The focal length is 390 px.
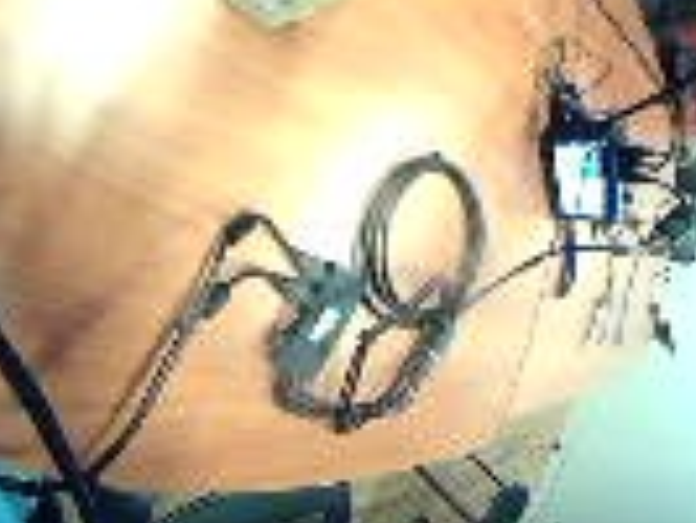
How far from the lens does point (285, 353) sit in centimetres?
29.4

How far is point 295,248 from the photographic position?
281mm

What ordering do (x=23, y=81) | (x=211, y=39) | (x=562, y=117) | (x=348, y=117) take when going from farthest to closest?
1. (x=562, y=117)
2. (x=348, y=117)
3. (x=211, y=39)
4. (x=23, y=81)

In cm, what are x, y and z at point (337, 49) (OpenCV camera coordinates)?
(-0.7, -16.1, 27.4)

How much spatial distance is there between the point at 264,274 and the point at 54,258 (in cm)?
13.2

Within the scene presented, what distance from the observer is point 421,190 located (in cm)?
36.1

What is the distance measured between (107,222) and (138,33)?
116mm

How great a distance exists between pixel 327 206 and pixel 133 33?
0.600 ft

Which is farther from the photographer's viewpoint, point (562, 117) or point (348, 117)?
point (562, 117)

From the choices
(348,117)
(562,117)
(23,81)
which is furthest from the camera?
(562,117)

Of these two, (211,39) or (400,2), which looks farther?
(400,2)

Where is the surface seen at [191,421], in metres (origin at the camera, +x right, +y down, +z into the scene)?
(-0.108, 0.121, 0.279)

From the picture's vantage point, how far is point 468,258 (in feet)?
1.357

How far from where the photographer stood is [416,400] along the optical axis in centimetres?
42.4

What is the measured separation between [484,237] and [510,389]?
0.268 meters

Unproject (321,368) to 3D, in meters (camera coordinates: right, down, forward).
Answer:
(-0.019, 0.085, 0.319)

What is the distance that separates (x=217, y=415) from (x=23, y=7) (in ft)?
0.981

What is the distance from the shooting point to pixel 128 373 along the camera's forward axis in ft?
0.789

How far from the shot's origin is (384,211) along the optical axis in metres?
0.321

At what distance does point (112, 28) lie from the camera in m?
0.180

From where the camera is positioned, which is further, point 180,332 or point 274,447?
point 274,447

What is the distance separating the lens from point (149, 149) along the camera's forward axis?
21.4cm

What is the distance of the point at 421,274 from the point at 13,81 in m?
0.352
